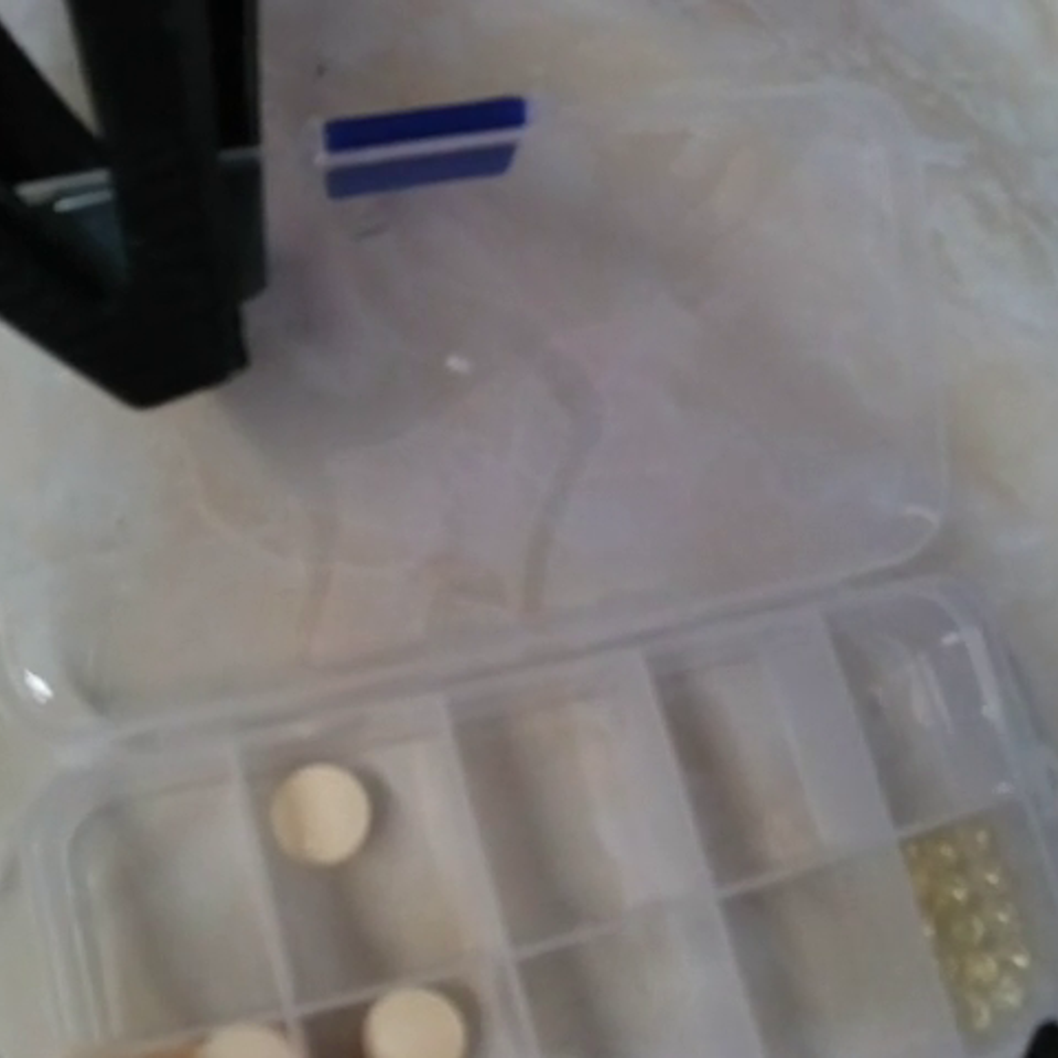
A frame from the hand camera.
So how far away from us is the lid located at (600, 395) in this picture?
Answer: 6.8 inches.
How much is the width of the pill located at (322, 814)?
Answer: 0.5 inches.
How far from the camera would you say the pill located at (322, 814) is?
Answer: 5.6 inches.
